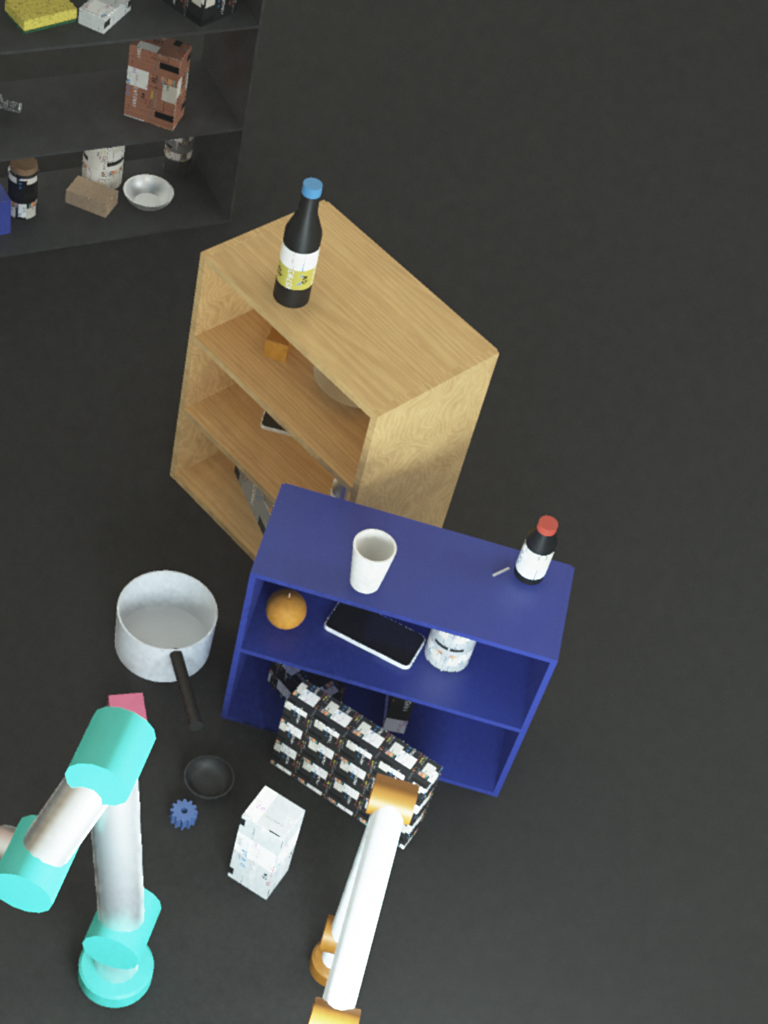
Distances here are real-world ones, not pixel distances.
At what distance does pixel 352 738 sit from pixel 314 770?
136 mm

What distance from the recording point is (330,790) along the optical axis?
2.804 m

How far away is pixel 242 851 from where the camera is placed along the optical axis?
263.1 cm

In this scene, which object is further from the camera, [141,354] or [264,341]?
[141,354]

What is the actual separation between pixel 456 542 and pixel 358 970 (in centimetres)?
79.1

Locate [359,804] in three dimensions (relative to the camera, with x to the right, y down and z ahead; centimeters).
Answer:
(-4.0, 47.5, 278.2)

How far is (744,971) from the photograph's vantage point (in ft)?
9.062

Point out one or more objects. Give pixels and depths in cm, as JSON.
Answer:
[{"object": "cup", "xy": [371, 559], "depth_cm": 262.6}, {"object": "box", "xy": [347, 755], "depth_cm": 271.6}]

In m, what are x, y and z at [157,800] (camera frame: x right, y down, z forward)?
(-0.366, 0.466, 2.766)

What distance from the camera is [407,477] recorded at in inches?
112.97

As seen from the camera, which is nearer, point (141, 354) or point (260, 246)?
point (260, 246)

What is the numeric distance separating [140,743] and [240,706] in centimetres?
78.0

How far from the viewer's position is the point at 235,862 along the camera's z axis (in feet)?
8.739

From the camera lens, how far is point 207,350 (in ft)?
9.627

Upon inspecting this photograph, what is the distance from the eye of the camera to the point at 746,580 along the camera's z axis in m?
3.325

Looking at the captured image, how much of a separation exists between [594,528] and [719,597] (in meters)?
0.273

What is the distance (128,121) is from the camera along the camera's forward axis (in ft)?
11.446
